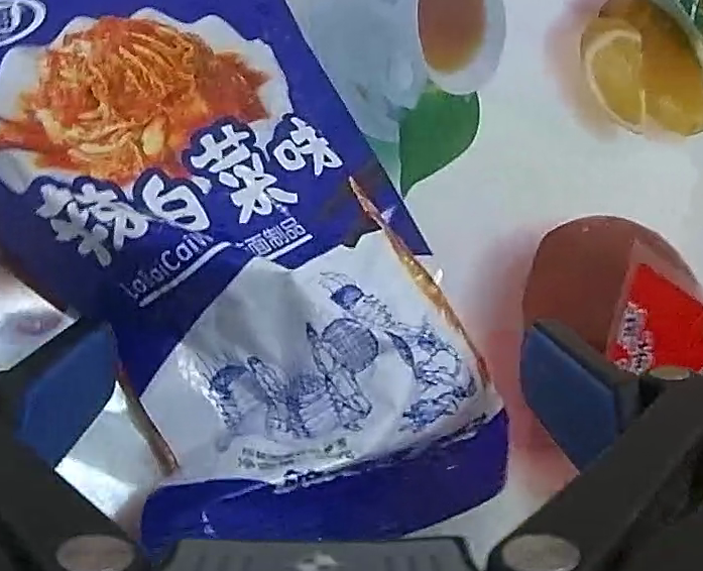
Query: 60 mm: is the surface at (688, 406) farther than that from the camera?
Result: yes
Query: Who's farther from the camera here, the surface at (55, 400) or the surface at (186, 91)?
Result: the surface at (186, 91)
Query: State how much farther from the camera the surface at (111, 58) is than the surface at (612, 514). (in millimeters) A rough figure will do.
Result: 90 mm
